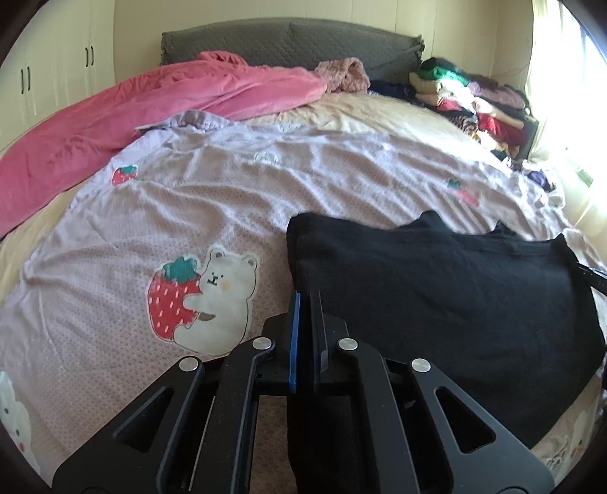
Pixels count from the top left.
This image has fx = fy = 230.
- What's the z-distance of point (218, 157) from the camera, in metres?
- 0.303 metres.
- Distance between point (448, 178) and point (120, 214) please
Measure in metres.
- 0.494 metres.
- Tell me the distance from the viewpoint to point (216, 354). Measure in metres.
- 0.127 metres.
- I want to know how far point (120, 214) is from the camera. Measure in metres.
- 0.224 metres.
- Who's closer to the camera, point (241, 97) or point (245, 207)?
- Point (245, 207).
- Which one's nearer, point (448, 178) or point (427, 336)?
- Point (427, 336).
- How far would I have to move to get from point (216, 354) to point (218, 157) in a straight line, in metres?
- 0.267 metres.
